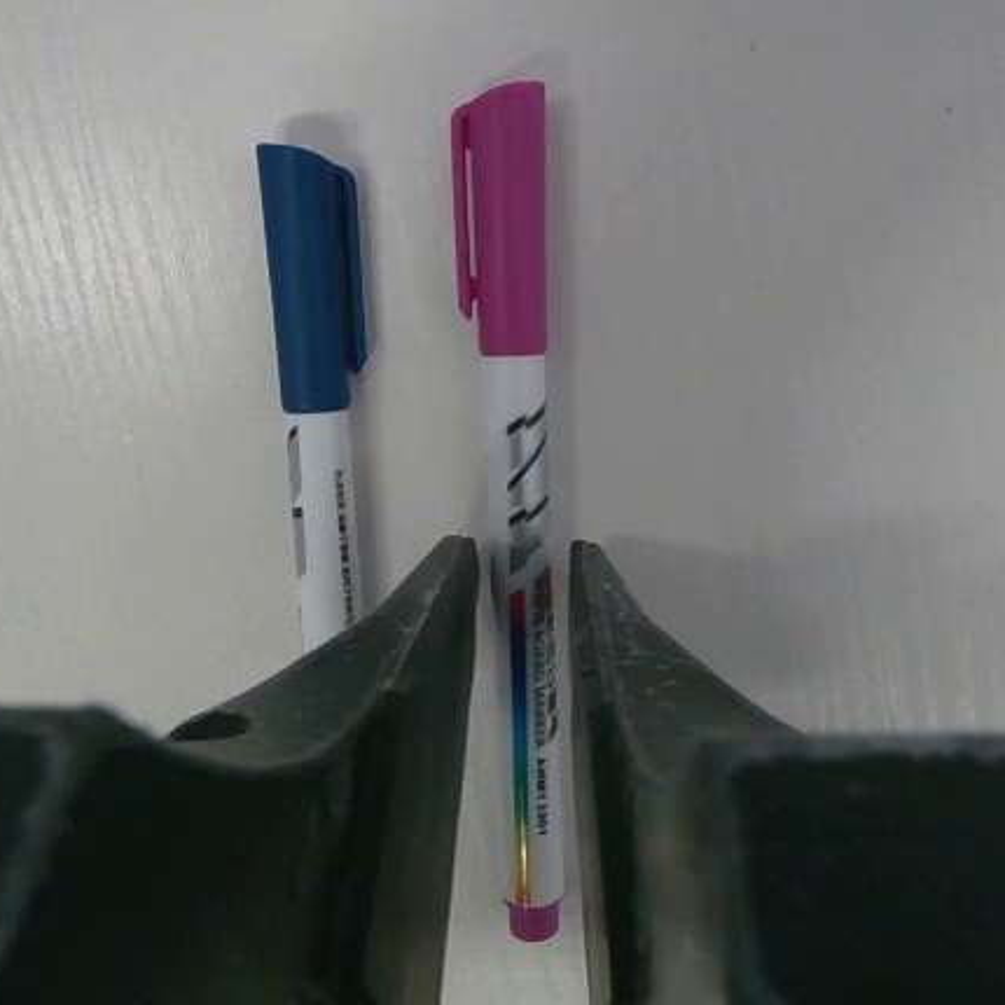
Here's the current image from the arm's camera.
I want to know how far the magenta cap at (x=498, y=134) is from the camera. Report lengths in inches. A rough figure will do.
Around 5 in.
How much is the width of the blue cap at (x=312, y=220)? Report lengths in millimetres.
Roughly 14 mm.
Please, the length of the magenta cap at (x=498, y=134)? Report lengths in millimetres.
Approximately 39 mm.
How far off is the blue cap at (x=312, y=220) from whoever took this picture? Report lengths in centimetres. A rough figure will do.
Roughly 14 cm.
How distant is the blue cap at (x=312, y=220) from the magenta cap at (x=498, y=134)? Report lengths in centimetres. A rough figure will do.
Approximately 3 cm.
